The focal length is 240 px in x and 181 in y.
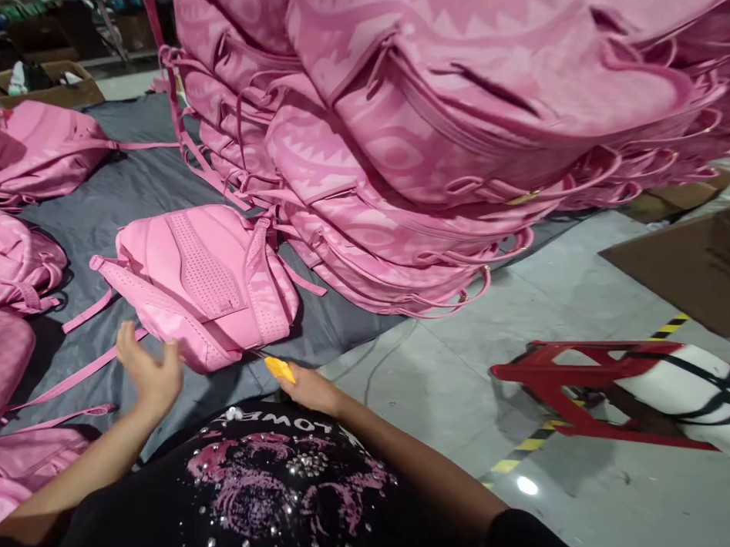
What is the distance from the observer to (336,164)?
1.336ft

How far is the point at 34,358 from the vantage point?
357mm

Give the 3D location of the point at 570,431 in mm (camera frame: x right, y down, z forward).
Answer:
(885, 1003, 1656)

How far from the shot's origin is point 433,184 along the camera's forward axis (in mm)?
368

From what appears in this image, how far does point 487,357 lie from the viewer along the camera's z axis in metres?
1.820

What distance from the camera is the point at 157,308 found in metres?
0.314

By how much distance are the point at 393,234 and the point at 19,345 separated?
2.622 ft

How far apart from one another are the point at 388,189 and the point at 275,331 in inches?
14.80

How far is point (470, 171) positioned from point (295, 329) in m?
0.501

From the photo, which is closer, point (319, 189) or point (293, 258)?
point (319, 189)

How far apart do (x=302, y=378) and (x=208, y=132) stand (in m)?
0.930

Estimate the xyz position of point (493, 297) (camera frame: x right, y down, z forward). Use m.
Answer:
(0.763, 0.214, 2.112)

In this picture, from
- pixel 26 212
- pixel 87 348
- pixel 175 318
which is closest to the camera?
pixel 175 318

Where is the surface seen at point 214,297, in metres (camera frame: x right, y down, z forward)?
(-0.301, 0.069, 0.437)

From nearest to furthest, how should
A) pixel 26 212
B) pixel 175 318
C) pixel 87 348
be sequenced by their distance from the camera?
pixel 175 318 < pixel 87 348 < pixel 26 212

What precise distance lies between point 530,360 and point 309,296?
5.135 feet

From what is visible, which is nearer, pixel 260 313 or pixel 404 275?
pixel 260 313

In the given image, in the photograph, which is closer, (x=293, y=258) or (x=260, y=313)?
(x=260, y=313)

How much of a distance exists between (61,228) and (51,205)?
0.149 m

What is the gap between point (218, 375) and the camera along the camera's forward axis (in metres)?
0.480

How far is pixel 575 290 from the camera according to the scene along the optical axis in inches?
99.27

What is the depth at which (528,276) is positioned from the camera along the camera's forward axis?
2393mm

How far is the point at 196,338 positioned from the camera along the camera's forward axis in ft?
1.081
